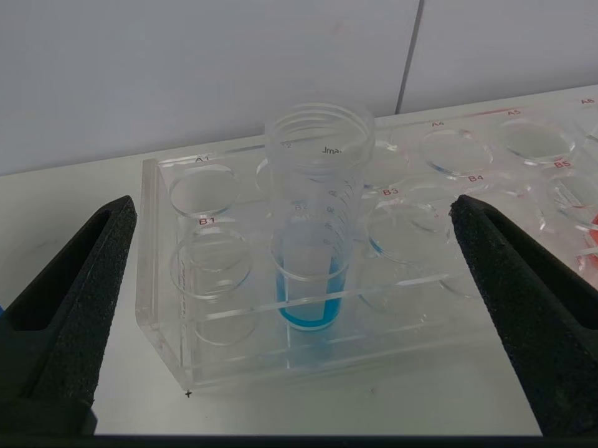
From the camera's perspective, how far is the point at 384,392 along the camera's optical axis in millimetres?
201

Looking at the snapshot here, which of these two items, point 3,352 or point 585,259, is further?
point 585,259

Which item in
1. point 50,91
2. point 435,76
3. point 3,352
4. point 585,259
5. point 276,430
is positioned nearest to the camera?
point 3,352

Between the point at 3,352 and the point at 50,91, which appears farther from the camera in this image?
the point at 50,91

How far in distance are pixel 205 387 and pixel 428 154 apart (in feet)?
0.51

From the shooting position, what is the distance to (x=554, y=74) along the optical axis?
13.17 inches

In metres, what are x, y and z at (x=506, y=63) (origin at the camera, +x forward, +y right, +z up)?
(0.313, 0.154, 0.120)

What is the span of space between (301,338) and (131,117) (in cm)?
18.8

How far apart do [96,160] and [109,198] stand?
0.148 ft

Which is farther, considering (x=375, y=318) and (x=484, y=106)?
(x=484, y=106)

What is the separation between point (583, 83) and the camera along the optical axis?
0.35 metres

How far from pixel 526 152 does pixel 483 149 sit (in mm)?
18

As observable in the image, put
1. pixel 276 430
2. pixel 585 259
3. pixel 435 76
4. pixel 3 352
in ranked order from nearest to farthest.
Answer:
1. pixel 3 352
2. pixel 276 430
3. pixel 585 259
4. pixel 435 76

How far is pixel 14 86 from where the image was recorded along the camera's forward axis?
23.4 centimetres

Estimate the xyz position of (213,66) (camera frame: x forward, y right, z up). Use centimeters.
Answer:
(25.8, -5.6, 10.3)

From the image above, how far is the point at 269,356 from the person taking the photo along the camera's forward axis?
20.9 cm

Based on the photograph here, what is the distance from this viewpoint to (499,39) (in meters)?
0.30

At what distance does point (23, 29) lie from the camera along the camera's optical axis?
0.21 meters

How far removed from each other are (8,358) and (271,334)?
0.489 ft

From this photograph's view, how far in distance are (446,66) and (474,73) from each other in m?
0.03

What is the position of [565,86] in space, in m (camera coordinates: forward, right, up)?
(0.349, 0.218, 0.113)

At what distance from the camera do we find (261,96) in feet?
0.93

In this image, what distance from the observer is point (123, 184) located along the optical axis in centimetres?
27.4
